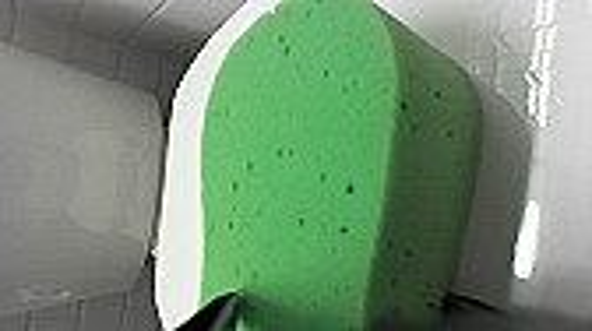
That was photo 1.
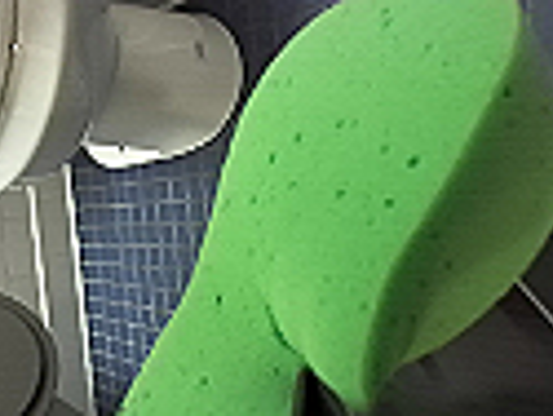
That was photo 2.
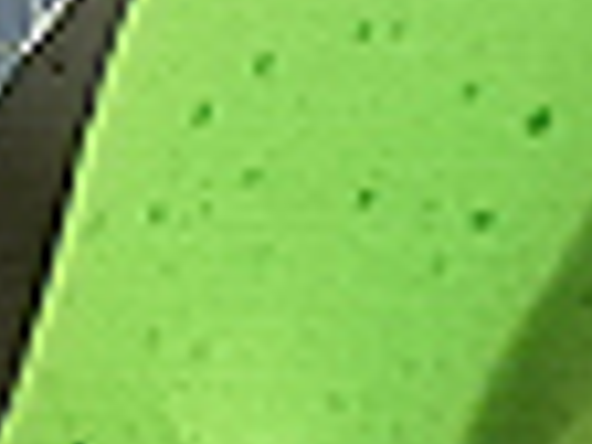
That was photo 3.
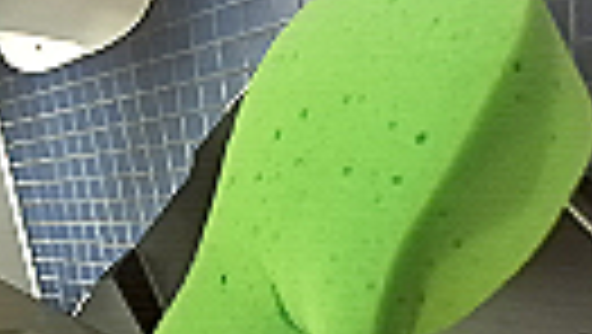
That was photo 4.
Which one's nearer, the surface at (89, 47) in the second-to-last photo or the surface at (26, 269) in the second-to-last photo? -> surface at (89, 47) in the second-to-last photo
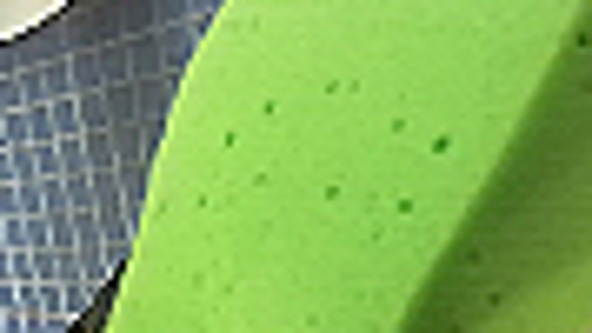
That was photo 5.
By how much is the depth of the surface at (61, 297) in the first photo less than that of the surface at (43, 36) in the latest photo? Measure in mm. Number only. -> 324
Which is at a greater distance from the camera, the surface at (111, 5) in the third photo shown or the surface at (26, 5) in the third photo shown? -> surface at (26, 5) in the third photo shown
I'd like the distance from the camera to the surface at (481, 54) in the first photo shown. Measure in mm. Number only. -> 109
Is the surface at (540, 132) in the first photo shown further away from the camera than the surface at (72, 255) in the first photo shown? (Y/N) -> N
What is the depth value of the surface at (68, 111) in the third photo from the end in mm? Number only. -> 354
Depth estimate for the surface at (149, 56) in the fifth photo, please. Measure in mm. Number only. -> 711
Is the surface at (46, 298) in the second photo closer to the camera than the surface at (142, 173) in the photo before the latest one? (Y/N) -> N
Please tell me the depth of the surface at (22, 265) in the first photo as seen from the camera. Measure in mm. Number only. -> 397
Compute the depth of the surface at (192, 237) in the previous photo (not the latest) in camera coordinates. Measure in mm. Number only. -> 440
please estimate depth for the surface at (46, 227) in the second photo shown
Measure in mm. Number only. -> 1066
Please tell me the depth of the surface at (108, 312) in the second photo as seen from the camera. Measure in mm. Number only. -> 1069
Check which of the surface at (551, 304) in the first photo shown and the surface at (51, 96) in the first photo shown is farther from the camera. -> surface at (51, 96) in the first photo shown
